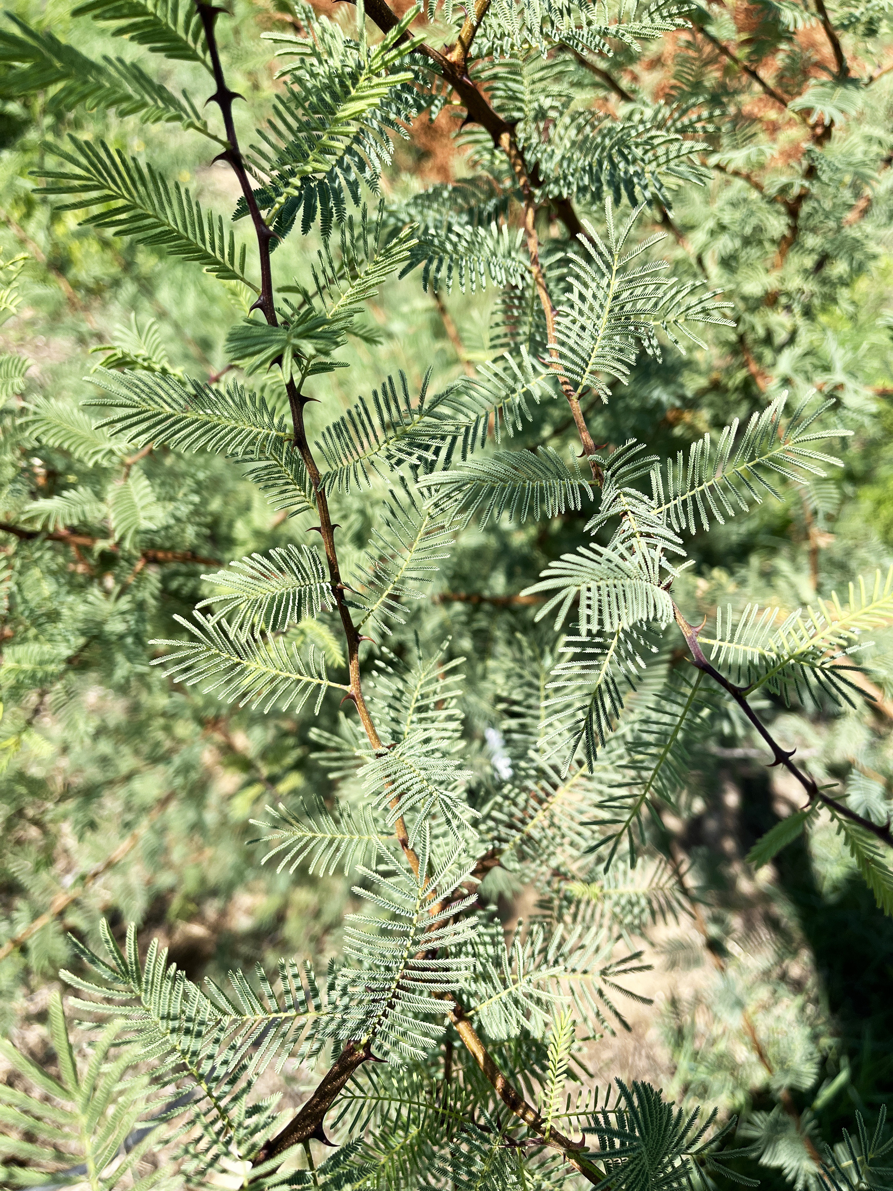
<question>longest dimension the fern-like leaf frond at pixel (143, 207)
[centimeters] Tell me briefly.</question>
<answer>5.5 cm end to end.</answer>
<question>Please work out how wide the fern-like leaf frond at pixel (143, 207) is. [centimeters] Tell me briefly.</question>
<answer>Close to 1.5 cm.</answer>
